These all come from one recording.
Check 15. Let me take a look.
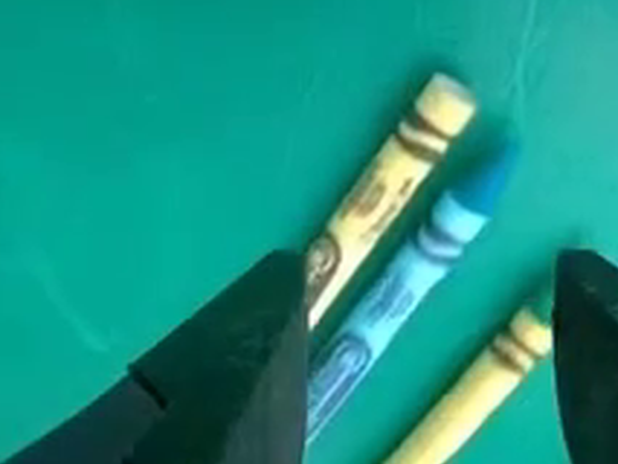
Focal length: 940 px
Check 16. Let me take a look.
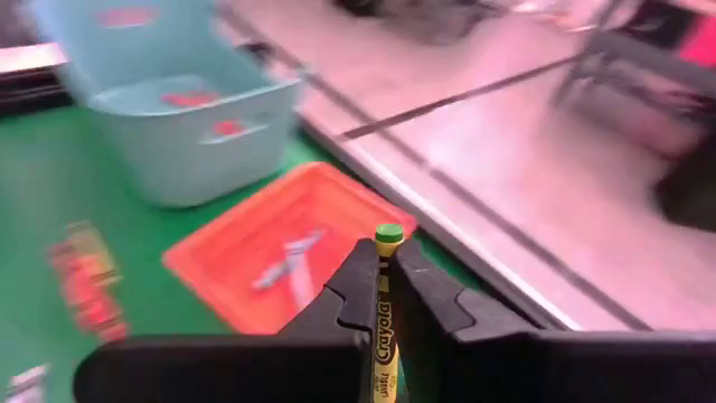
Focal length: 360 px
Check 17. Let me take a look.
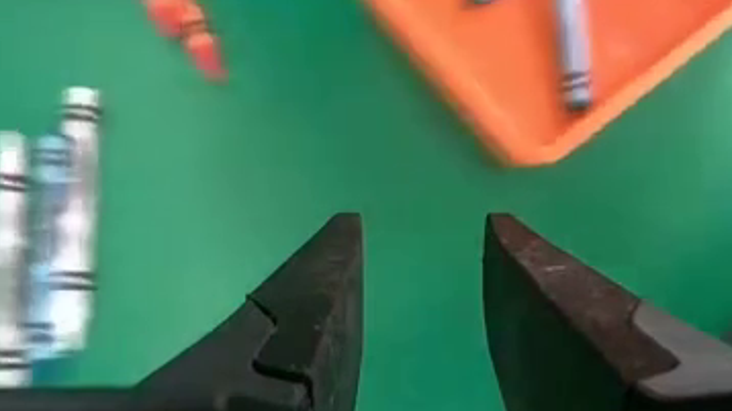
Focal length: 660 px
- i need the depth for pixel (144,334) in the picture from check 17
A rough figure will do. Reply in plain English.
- Roughly 23cm from the viewpoint.
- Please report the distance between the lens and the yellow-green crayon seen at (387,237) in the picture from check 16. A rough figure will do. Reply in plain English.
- That's 10cm.
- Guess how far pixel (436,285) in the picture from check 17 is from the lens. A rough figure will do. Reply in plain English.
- That's 22cm.
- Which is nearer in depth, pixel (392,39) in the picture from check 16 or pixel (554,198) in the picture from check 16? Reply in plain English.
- The closer one is pixel (554,198) in the picture from check 16.
